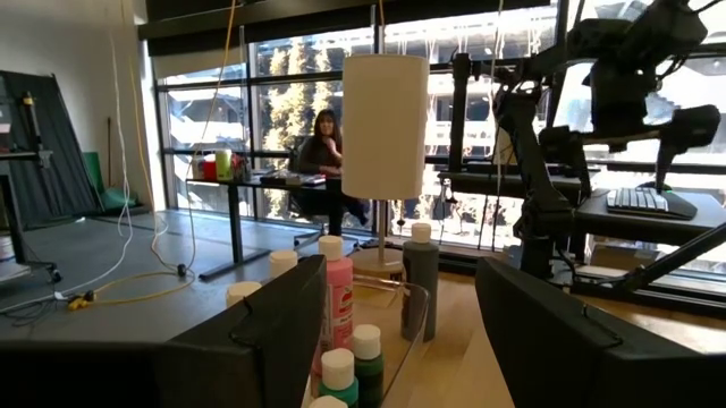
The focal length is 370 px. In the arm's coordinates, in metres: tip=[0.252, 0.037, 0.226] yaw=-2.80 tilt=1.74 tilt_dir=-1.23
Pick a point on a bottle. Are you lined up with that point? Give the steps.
Bottle: pixel (420, 249)
Where the gripper would land if lowered straight down: below the picture
Error right in the picture ≈ 0.064 m
Error up in the picture ≈ 0.362 m
Picture right, in the arm's axes = (cos(yaw), sin(yaw)) = (cos(-2.80), sin(-2.80)) = (-0.942, -0.335)
Picture up, in the arm's axes = (-sin(yaw), cos(yaw)) = (0.335, -0.942)
Move = error right · picture right + error up · picture up = 0.064 · (-0.942, -0.335) + 0.362 · (0.335, -0.942) = (0.061, -0.362) m
Target = tip + move = (0.252, 0.037) + (0.061, -0.362) = (0.313, -0.325) m
Length of the move = √(0.061² + (-0.362)²) = 0.367 m
Lined up (within 0.02 m)? 0.367 ≥ 0.02, so no
